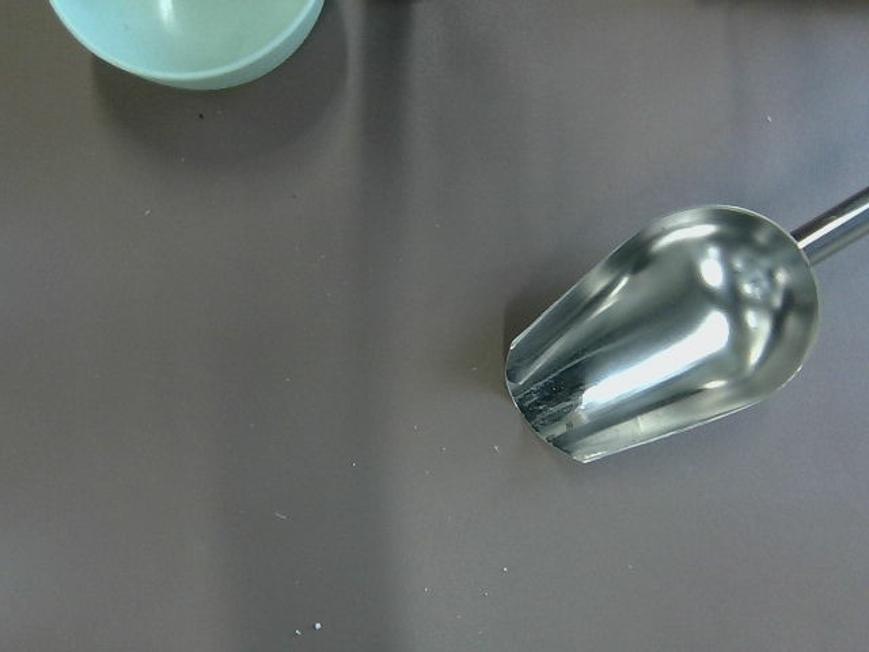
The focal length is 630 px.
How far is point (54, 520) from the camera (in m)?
0.332
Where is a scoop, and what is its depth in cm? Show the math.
Pixel: (683, 329)
Edge pixels: (508, 384), (813, 273)
Span in pixels = √((813 − 508)² + (384 − 273)²) = 325 px
True span ≈ 15.3 cm
Depth = focal length × true span / span in pixels = 630 × 15.3 / 325 = 29.7 cm
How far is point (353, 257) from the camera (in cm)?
33.2
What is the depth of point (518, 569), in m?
0.328
